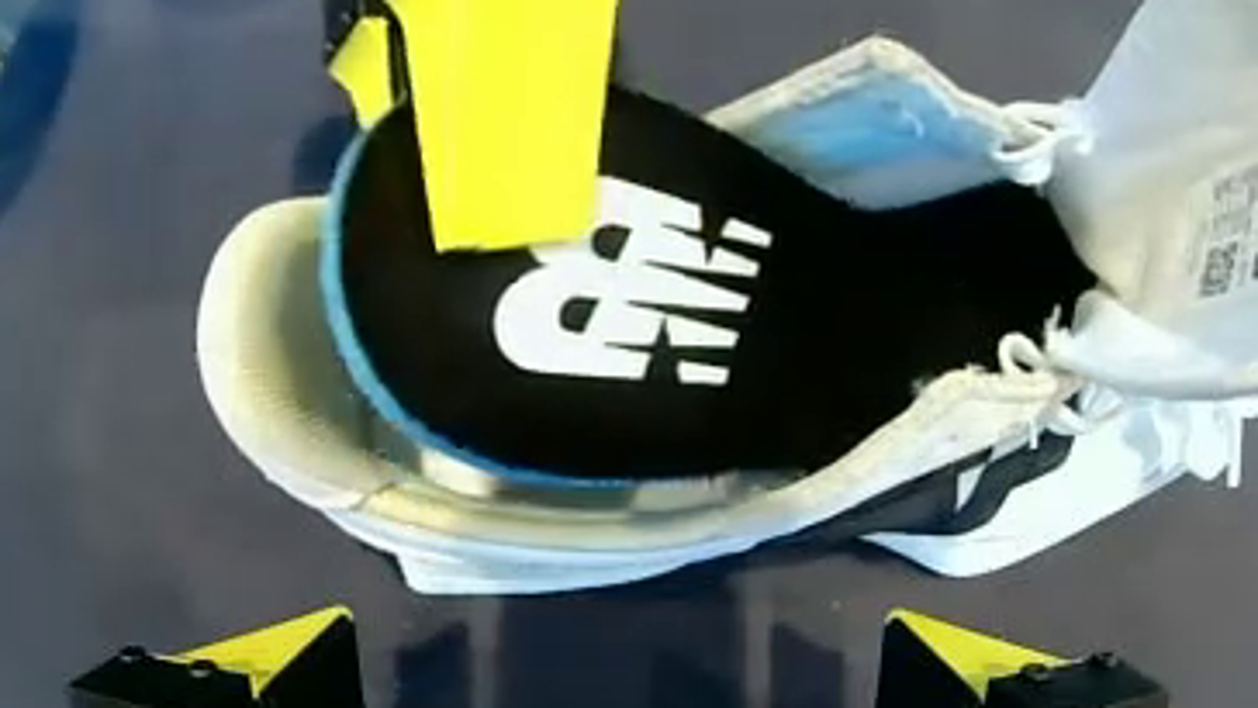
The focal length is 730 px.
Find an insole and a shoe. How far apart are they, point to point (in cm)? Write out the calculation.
Insole: at (737, 322), depth: about 11.3 cm
Shoe: at (592, 409), depth: about 10.1 cm
Difference across the image: about 2.5 cm
Depth difference = 11.3 - 10.1 = 1.2 cm
Straight-line distance = sqrt(difference across the image^2 + depth difference^2) = sqrt(2.5^2 + 1.2^2) = 2.8 cm
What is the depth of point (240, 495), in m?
0.20
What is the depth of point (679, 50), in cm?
24.3
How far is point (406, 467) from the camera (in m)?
0.12
